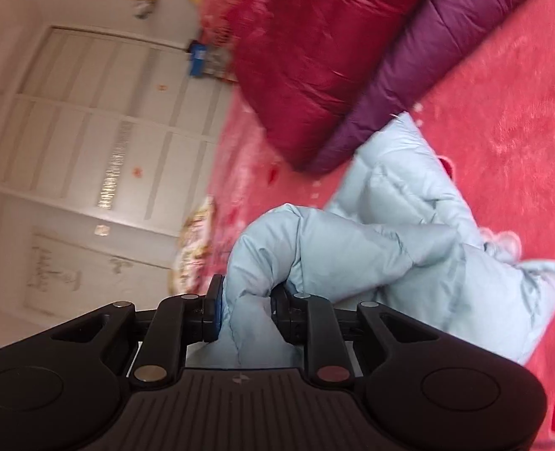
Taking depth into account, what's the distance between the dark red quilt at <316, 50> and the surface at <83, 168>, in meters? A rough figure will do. About 2.45 meters.
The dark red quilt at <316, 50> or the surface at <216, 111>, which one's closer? It looks like the dark red quilt at <316, 50> is nearer.
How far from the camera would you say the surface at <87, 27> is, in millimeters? The depth is 1939 millimeters.
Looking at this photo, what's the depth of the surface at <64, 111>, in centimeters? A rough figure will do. Roughly 208 centimeters.
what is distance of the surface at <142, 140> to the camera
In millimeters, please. Approximately 2240 millimeters.
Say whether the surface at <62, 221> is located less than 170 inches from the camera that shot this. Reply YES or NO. YES
